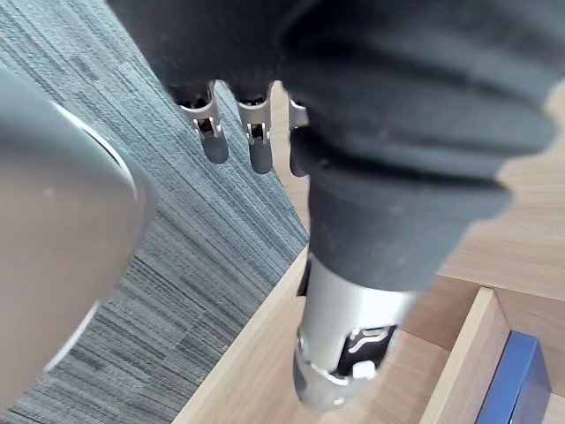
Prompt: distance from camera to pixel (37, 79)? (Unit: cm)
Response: I'd say 44.2 centimetres.

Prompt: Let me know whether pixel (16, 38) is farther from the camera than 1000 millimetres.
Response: No

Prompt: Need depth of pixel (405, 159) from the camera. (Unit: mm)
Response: Somewhere near 38 millimetres.

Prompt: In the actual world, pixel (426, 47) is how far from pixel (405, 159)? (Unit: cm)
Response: roughly 2.1 centimetres

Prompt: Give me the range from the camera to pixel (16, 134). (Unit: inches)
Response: 3.7 inches from the camera.

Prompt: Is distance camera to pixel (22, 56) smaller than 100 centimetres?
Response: Yes

